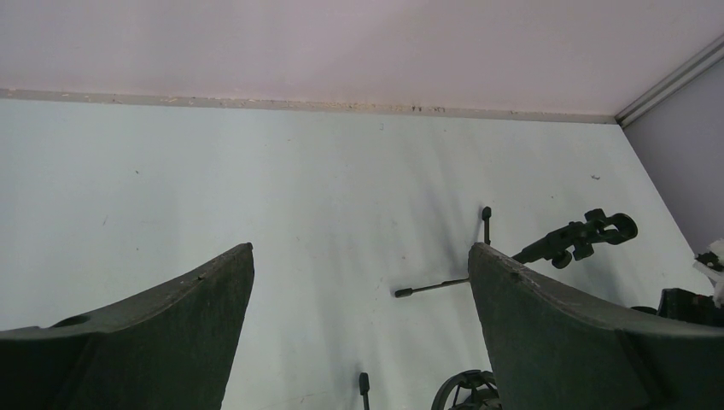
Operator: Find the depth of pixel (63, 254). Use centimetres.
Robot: 39.1
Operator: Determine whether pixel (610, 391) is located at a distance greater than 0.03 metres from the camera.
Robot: yes
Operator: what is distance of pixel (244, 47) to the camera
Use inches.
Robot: 18.7
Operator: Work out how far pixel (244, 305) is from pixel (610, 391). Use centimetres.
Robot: 11.6
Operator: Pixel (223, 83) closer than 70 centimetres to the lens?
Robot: yes
